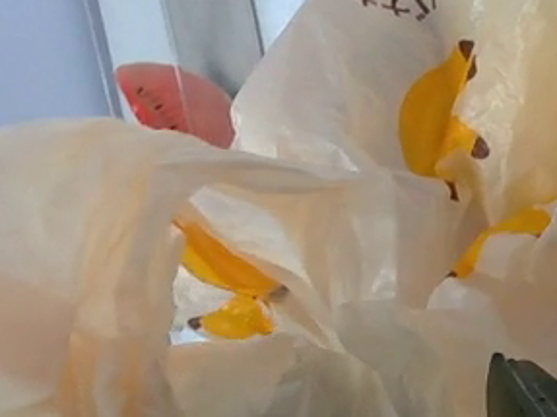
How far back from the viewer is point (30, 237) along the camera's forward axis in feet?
0.383

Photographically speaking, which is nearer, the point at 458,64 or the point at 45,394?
the point at 45,394

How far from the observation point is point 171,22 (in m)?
0.623

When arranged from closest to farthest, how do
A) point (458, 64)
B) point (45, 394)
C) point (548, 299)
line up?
point (45, 394)
point (548, 299)
point (458, 64)

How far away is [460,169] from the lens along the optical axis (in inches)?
8.67

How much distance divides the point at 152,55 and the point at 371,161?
0.487 meters

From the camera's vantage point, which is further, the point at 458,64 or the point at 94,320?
the point at 458,64

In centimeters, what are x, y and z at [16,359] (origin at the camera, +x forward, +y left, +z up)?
(10.4, 3.4, -2.0)

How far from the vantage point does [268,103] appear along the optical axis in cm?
24.5

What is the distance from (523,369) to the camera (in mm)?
127

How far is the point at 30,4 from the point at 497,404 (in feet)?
2.458

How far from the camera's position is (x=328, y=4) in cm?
25.5

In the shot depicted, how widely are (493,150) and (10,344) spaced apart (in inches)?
5.83

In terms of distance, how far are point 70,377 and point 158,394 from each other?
0.039 feet

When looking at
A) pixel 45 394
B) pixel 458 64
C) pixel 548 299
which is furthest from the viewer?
pixel 458 64

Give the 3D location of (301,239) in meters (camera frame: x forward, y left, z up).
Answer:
(0.181, -0.006, -0.007)

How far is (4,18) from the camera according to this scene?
0.778 metres

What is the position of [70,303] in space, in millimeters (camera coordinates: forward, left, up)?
(111, 29, -14)

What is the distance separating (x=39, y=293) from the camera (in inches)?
4.35

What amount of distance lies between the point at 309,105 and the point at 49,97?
613mm

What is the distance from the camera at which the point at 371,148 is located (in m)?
0.234

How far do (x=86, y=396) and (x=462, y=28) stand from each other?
0.173 metres
